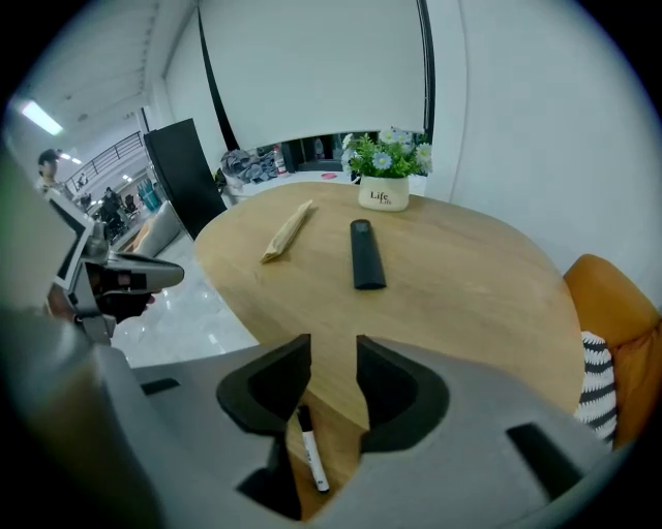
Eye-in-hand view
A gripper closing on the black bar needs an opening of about 4 centimeters.
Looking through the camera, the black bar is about 24 centimeters away.
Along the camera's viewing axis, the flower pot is 30 centimeters out.
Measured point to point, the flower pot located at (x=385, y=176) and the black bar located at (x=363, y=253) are 19 centimeters apart.
